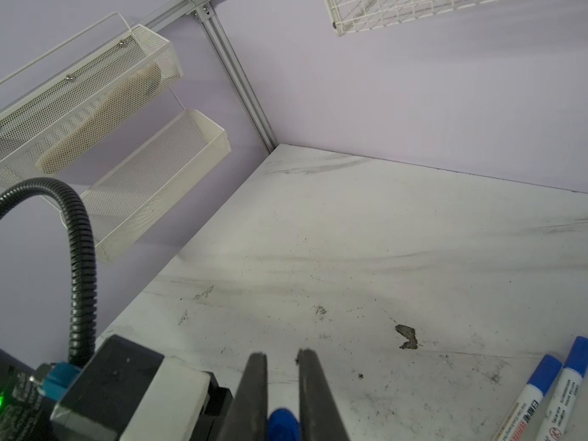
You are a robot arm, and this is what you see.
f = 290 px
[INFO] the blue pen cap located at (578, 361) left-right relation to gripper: right
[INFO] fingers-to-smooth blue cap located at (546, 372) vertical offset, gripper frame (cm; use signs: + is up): -16.8
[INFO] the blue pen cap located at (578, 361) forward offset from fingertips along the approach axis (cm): 11.1
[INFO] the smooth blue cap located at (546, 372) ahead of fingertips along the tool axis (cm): 11.0
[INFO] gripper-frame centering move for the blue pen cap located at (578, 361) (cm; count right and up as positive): (28.0, -15.5)
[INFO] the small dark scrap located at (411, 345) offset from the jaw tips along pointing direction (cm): 17.3
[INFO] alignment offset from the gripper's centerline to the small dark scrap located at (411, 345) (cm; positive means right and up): (16.1, -21.1)
